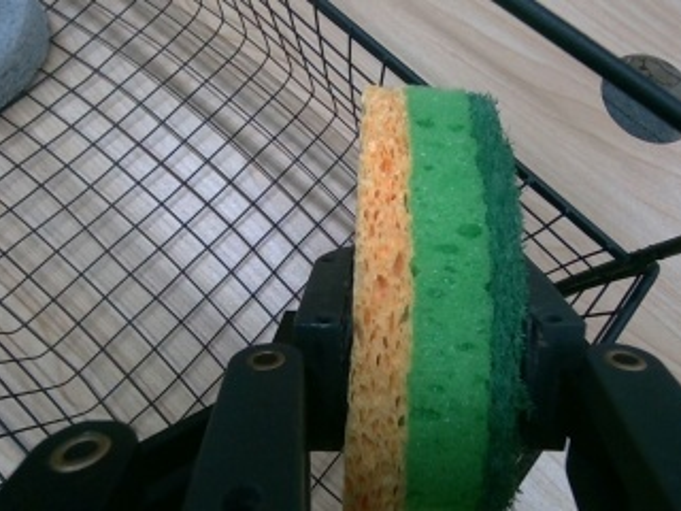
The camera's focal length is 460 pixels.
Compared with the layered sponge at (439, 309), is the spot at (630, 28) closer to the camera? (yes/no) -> No.
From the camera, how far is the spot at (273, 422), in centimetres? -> 5.9
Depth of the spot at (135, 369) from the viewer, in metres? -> 0.172
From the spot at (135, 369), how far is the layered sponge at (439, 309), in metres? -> 0.142
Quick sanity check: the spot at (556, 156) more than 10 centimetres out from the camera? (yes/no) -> Yes.
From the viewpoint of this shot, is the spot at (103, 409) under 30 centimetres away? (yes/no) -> Yes.
